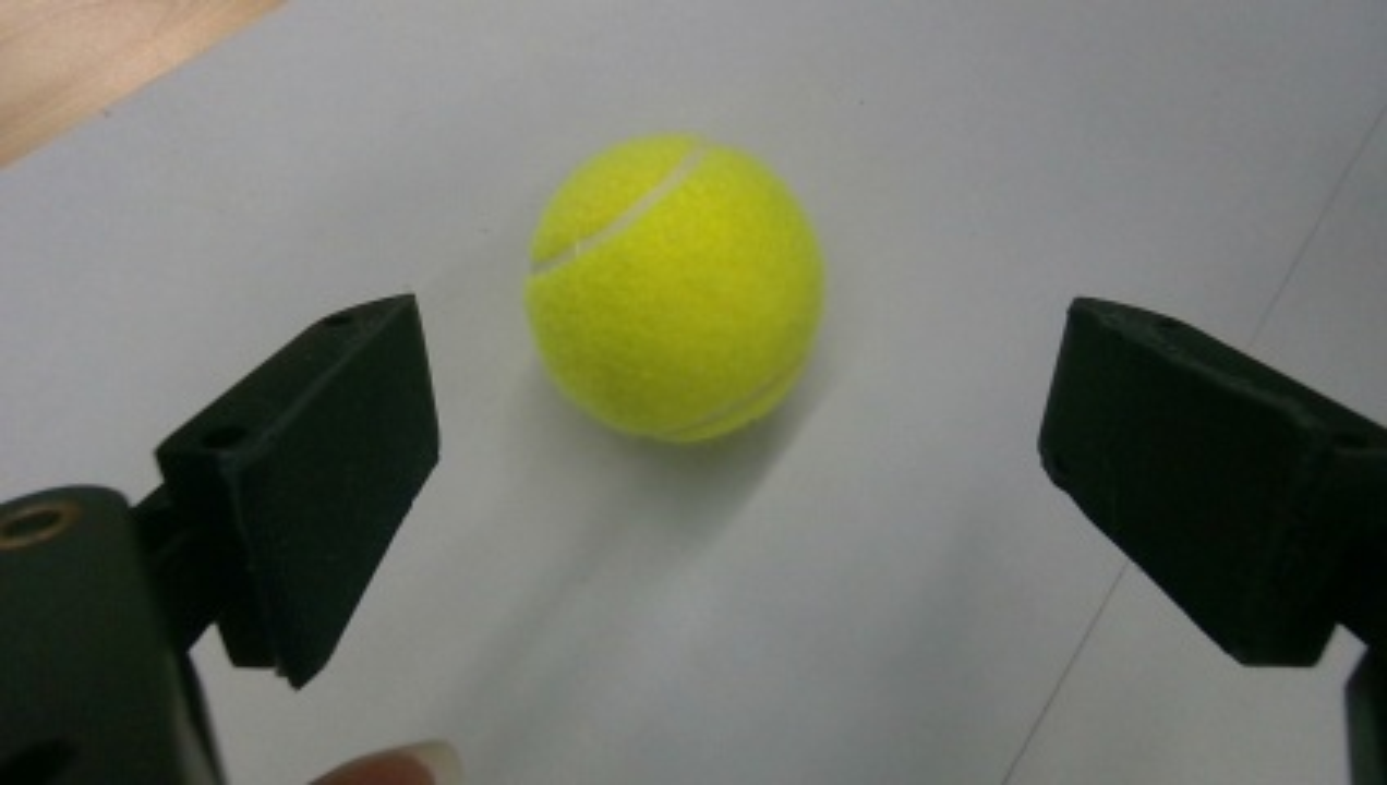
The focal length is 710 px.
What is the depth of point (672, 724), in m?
0.155
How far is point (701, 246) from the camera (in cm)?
13.0
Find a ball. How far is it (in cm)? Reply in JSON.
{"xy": [675, 286], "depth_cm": 12.9}
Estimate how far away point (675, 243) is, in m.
0.129
